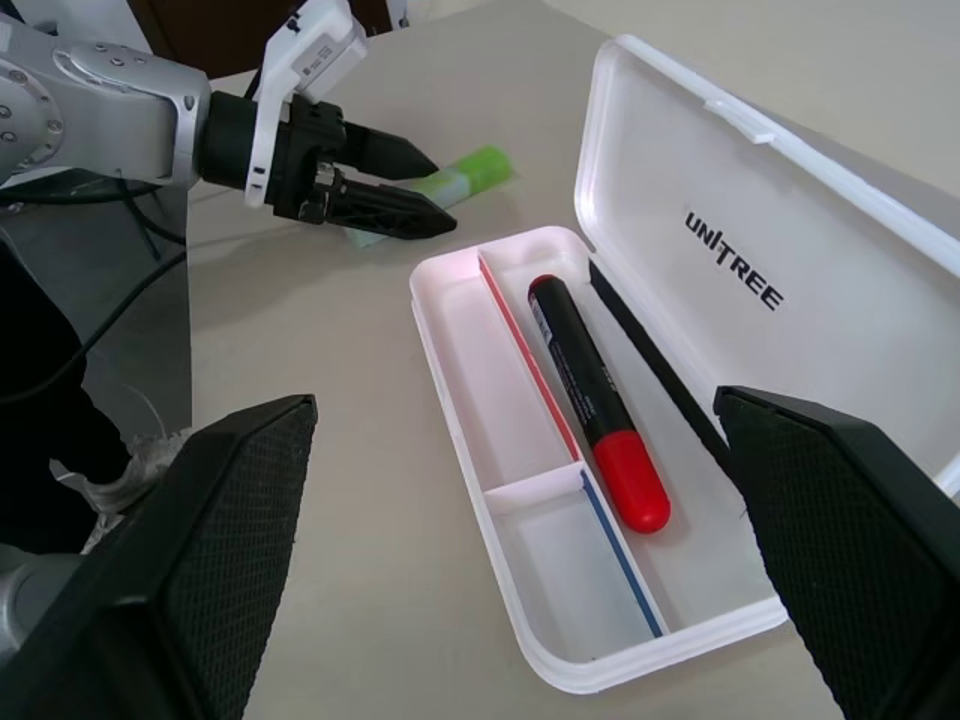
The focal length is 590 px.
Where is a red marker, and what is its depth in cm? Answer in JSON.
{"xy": [597, 399], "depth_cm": 22.1}
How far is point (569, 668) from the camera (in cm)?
16.2
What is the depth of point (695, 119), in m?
0.200
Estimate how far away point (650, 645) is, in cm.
16.2
